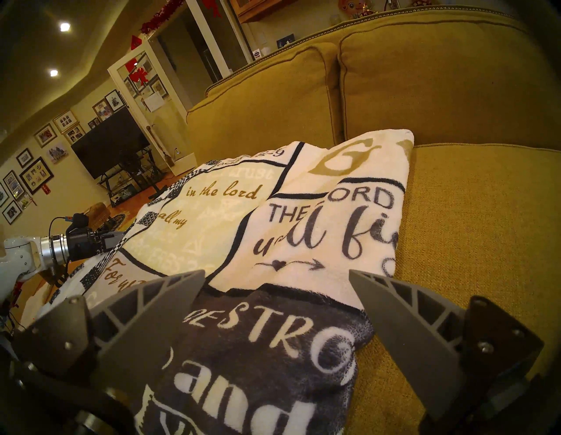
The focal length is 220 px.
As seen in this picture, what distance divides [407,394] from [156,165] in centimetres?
474.7

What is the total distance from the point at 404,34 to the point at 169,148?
12.998 ft

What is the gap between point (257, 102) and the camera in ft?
1.93

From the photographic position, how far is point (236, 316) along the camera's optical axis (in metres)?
0.17

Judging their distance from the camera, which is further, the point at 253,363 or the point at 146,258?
the point at 146,258

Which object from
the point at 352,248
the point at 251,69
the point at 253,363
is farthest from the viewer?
the point at 251,69

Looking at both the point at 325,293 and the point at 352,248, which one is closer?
the point at 325,293

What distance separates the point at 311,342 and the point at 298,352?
0.035ft

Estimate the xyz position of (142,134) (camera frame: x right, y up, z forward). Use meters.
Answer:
(-2.384, 1.434, 3.541)

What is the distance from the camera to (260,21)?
179.5cm

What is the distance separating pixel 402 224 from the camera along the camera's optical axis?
23.7 cm

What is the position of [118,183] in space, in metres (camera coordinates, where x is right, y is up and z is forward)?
(-3.345, 0.672, 4.159)

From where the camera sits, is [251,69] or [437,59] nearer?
[437,59]

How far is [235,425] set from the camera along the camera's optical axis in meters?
0.11

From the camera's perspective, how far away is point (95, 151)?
11.643 ft

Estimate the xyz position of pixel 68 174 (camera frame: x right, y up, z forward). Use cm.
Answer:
(-415.6, 81.3, 353.5)

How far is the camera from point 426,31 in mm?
330

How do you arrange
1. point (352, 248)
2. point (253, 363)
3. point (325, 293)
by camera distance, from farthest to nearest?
1. point (352, 248)
2. point (325, 293)
3. point (253, 363)

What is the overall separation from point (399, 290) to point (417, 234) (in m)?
0.17

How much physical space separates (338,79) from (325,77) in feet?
0.13

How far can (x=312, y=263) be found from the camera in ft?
0.66

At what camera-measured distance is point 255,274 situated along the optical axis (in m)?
0.23

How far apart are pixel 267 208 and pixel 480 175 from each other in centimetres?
31.5
